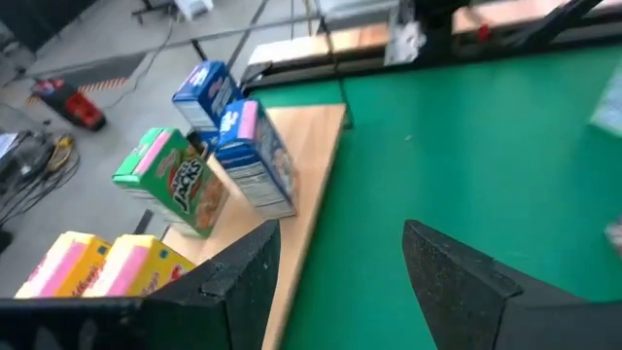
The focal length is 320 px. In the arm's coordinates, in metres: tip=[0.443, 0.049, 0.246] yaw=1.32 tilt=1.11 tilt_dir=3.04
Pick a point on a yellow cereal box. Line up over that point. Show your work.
Yellow cereal box: at (143, 265)
Where the gripper would land: below the picture
Error right in the picture ≈ -0.166 m
Error up in the picture ≈ 0.049 m
Picture right, in the arm's axes = (cos(yaw), sin(yaw)) = (cos(1.32), sin(1.32)) = (0.248, 0.969)
Picture up, in the arm's axes = (-sin(yaw), cos(yaw)) = (-0.969, 0.248)
Move = error right · picture right + error up · picture up = -0.166 · (0.248, 0.969) + 0.049 · (-0.969, 0.248) = (-0.089, -0.149) m
Goal = tip + move = (0.443, 0.049) + (-0.089, -0.149) = (0.354, -0.100) m
Length of the move = √((-0.089)² + (-0.149)²) = 0.174 m
Lined up before moving (within 0.02 m)? 0.174 ≥ 0.02, so no
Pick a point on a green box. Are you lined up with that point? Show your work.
Green box: at (165, 175)
Where the gripper would land: below the picture
Error right in the picture ≈ -0.199 m
Error up in the picture ≈ 0.161 m
Picture right, in the arm's axes = (cos(yaw), sin(yaw)) = (cos(1.32), sin(1.32)) = (0.248, 0.969)
Picture up, in the arm's axes = (-sin(yaw), cos(yaw)) = (-0.969, 0.248)
Move = error right · picture right + error up · picture up = -0.199 · (0.248, 0.969) + 0.161 · (-0.969, 0.248) = (-0.205, -0.153) m
Goal = tip + move = (0.443, 0.049) + (-0.205, -0.153) = (0.238, -0.104) m
Length of the move = √((-0.205)² + (-0.153)²) = 0.256 m
Lined up (within 0.02 m)? 0.256 ≥ 0.02, so no
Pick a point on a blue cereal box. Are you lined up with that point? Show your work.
Blue cereal box: at (254, 157)
Where the gripper would land: below the picture
Error right in the picture ≈ -0.093 m
Error up in the picture ≈ 0.149 m
Picture right, in the arm's axes = (cos(yaw), sin(yaw)) = (cos(1.32), sin(1.32)) = (0.248, 0.969)
Picture up, in the arm's axes = (-sin(yaw), cos(yaw)) = (-0.969, 0.248)
Move = error right · picture right + error up · picture up = -0.093 · (0.248, 0.969) + 0.149 · (-0.969, 0.248) = (-0.167, -0.053) m
Goal = tip + move = (0.443, 0.049) + (-0.167, -0.053) = (0.276, -0.004) m
Length of the move = √((-0.167)² + (-0.053)²) = 0.175 m
Lined up (within 0.02 m)? 0.175 ≥ 0.02, so no
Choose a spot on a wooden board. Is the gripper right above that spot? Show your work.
Wooden board: at (307, 125)
Where the gripper would land: below the picture
Error right in the picture ≈ -0.075 m
Error up in the picture ≈ 0.306 m
Picture right, in the arm's axes = (cos(yaw), sin(yaw)) = (cos(1.32), sin(1.32)) = (0.248, 0.969)
Picture up, in the arm's axes = (-sin(yaw), cos(yaw)) = (-0.969, 0.248)
Move = error right · picture right + error up · picture up = -0.075 · (0.248, 0.969) + 0.306 · (-0.969, 0.248) = (-0.315, 0.003) m
Goal = tip + move = (0.443, 0.049) + (-0.315, 0.003) = (0.128, 0.052) m
Length of the move = √((-0.315)² + 0.003²) = 0.315 m
Lined up (within 0.02 m)? 0.315 ≥ 0.02, so no
